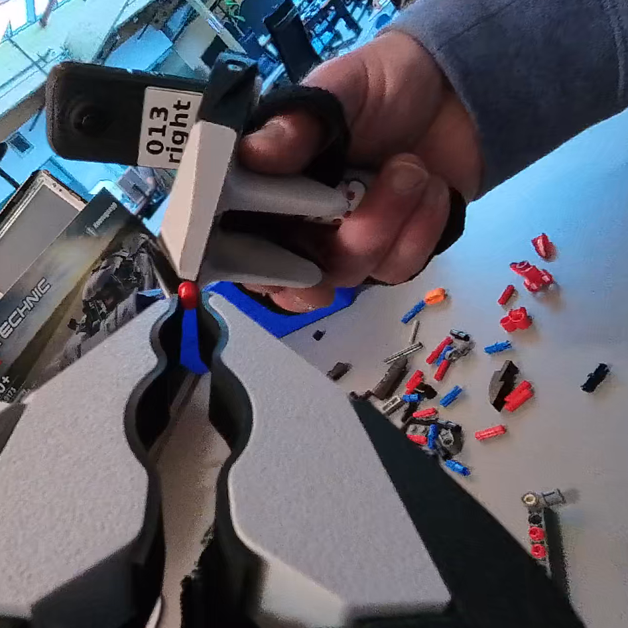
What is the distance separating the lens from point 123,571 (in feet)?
0.203

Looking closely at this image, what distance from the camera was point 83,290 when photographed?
2.170 feet

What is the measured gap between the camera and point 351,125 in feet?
0.773

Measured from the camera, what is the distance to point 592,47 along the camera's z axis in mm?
255

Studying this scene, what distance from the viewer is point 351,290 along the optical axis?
55.1 cm

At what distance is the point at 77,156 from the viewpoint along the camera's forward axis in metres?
0.259
